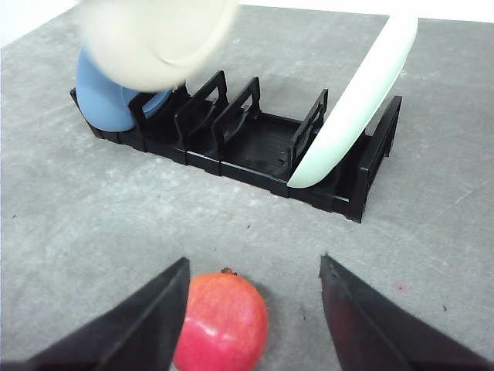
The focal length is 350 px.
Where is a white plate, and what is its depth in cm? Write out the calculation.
Position in the image: (153, 39)
Opposite edges: (83, 46), (218, 46)
Size in the image = 218 - 83 = 135 px
True size: about 12.6 cm
Depth = focal length * true size / size in the image = 350 * 12.6 / 135 = 32.7 cm
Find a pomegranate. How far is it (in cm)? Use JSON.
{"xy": [225, 320], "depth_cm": 24.3}
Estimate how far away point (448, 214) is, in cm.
35.4
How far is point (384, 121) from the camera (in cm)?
34.7
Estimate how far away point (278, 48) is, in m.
0.616
